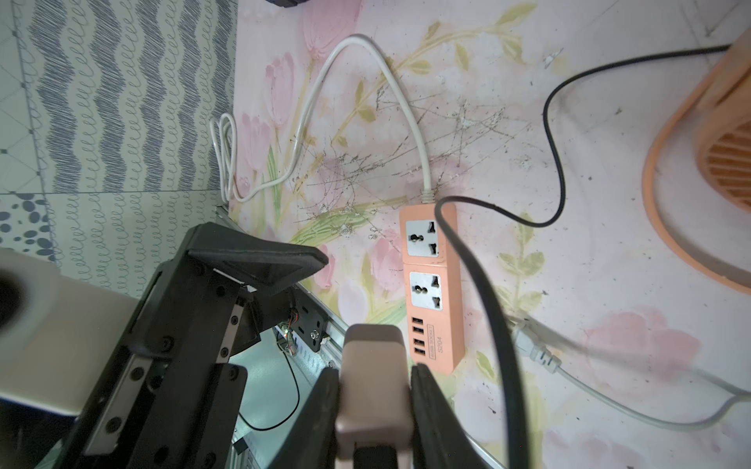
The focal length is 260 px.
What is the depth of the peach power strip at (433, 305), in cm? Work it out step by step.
True span: about 15.8 cm
Edges: (427, 204), (438, 371)
Span in pixels = sqrt((438 - 427)^2 + (371 - 204)^2) = 167 px
Depth = focal length * true span / span in pixels = 260 * 15.8 / 167 = 24.6 cm
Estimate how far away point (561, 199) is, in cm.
21.1
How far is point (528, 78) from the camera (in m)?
0.215
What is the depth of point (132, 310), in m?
0.158
